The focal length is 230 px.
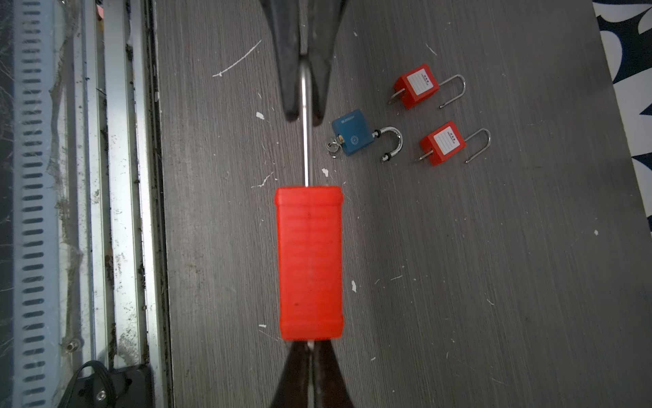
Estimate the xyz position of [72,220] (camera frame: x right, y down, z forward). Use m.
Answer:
(-0.251, 0.015, 0.241)

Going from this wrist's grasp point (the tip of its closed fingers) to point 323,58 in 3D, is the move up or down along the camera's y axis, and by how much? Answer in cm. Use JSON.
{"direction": "up", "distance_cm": 9.4}

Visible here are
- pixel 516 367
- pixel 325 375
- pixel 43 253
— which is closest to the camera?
pixel 325 375

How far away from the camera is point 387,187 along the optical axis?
303 mm

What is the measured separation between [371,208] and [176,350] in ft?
0.875

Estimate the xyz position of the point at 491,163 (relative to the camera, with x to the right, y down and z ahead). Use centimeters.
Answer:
(26.3, -5.8, 33.3)

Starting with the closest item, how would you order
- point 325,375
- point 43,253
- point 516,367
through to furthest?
1. point 325,375
2. point 43,253
3. point 516,367

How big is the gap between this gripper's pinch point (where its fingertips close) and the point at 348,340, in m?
0.209

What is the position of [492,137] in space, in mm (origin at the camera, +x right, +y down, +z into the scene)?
(268, -94, 338)

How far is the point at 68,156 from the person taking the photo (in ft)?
0.812

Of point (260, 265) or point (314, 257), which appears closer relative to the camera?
point (314, 257)

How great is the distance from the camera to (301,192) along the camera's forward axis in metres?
0.067

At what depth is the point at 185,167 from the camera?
0.883 feet

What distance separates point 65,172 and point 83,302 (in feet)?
0.426

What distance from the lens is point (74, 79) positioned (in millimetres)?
258

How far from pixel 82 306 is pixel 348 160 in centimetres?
32.6

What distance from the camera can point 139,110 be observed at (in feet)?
0.878

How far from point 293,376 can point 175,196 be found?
255mm

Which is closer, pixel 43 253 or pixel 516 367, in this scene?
pixel 43 253

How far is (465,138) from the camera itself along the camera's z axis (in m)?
0.330

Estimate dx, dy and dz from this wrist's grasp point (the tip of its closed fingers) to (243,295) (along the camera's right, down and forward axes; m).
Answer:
(-0.076, 0.046, 0.167)

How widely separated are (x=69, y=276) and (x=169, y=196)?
0.385ft

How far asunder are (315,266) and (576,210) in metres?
0.487

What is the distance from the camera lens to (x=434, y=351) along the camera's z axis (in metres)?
0.287

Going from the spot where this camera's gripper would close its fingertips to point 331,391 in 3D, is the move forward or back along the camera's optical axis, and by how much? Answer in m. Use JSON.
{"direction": "back", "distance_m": 0.032}

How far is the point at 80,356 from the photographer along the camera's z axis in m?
0.228
